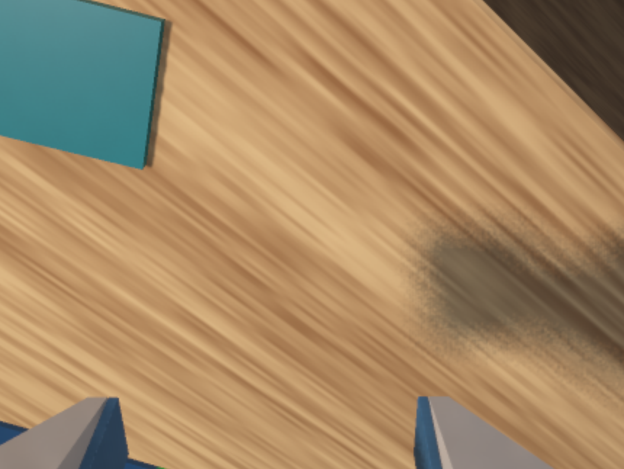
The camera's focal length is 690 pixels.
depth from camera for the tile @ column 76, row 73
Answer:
About 216mm from the camera.
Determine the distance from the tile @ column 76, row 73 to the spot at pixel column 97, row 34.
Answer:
Roughly 15mm in a straight line.
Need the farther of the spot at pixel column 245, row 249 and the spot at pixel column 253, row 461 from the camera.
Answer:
Probably the spot at pixel column 253, row 461.
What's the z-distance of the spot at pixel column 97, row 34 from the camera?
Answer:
Looks like 211mm.
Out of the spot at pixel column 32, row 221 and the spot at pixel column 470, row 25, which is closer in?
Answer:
That's the spot at pixel column 470, row 25.
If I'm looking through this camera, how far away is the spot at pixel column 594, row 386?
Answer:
265mm or so.
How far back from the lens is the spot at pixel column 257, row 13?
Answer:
Roughly 210mm.
